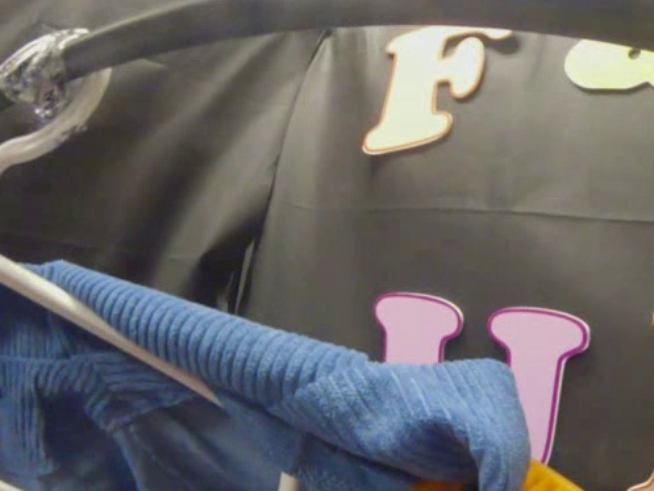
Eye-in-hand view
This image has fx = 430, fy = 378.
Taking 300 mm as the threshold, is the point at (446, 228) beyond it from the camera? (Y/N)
Y
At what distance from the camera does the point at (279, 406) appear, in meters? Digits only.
0.120
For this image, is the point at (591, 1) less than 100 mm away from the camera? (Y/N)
Y
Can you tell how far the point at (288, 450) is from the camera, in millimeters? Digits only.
124
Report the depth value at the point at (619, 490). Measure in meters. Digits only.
0.296
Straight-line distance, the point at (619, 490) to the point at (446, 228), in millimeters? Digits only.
436
